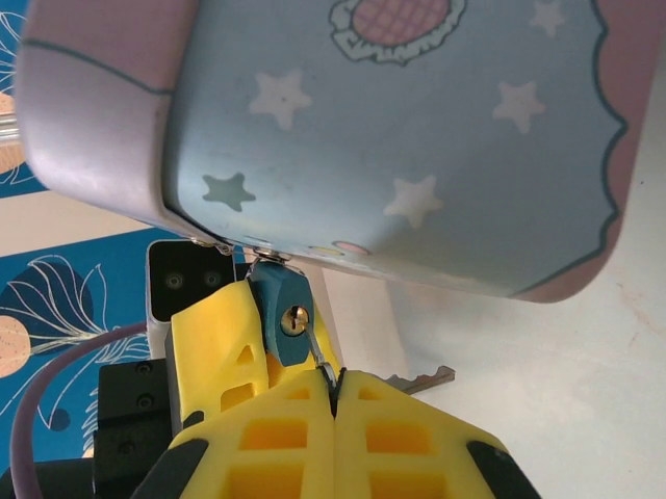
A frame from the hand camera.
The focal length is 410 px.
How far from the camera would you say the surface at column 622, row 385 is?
Approx. 12.2cm

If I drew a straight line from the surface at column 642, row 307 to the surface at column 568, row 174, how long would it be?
Approx. 7.4cm

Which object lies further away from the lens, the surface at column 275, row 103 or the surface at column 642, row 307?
The surface at column 642, row 307

